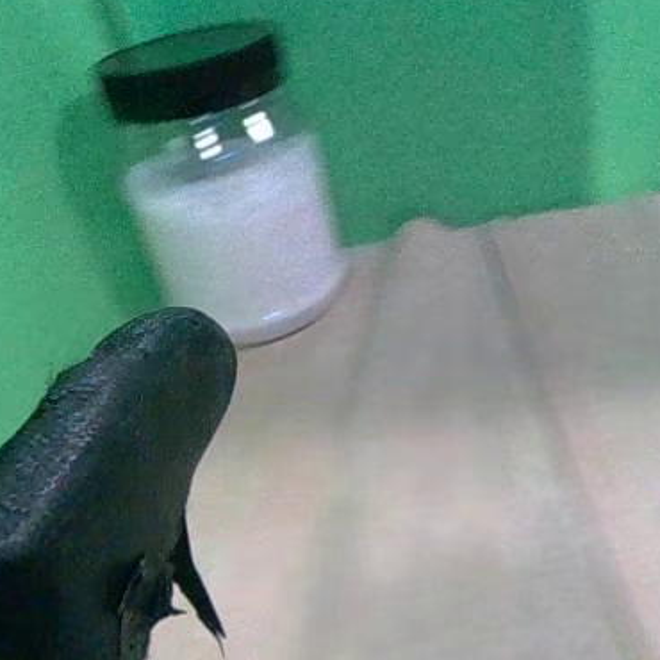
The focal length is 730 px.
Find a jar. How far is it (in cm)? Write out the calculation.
Pixel: (227, 184)
Edges: (187, 33), (264, 341)
Span in the image = √((264 - 187)² + (341 - 33)²) = 317 px
True span ≈ 17.3 cm
Distance = focal length · true span / span in the image = 730 · 17.3 / 317 = 39.8 cm
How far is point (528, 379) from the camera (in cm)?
35.3
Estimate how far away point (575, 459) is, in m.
0.306
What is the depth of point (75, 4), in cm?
40.8
